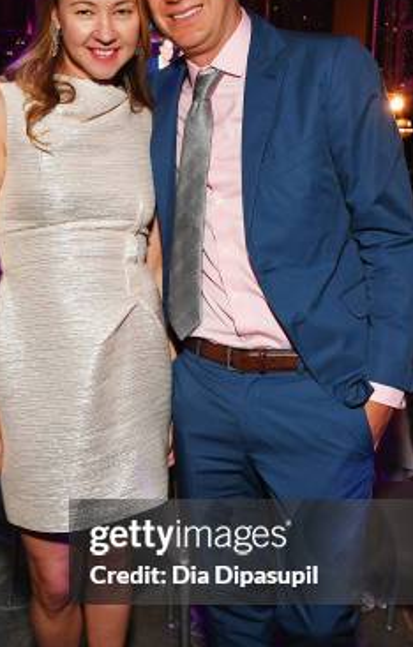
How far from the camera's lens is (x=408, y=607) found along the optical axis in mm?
2364

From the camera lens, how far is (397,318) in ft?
4.67

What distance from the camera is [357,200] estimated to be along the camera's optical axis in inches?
55.8

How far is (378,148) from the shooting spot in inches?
54.8

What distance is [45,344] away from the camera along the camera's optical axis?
1.43 m

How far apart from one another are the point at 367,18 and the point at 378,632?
39.2 ft

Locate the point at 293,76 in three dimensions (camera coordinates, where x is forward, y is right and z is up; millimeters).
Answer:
(1413, 148, 422)

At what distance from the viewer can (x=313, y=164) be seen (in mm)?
1404

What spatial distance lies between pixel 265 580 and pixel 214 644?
0.18 m

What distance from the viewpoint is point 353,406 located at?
1431 mm

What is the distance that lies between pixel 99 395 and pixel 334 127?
0.62 meters

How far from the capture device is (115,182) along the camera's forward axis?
147 cm

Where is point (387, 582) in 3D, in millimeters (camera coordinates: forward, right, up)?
(1986, 450, -645)

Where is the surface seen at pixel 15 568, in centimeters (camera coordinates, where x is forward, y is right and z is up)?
(237, -58, -74)

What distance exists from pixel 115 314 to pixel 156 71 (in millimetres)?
542

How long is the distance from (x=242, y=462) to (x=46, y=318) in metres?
0.47

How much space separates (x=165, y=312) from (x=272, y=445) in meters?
0.35

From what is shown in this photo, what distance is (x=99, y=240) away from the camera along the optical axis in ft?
4.78
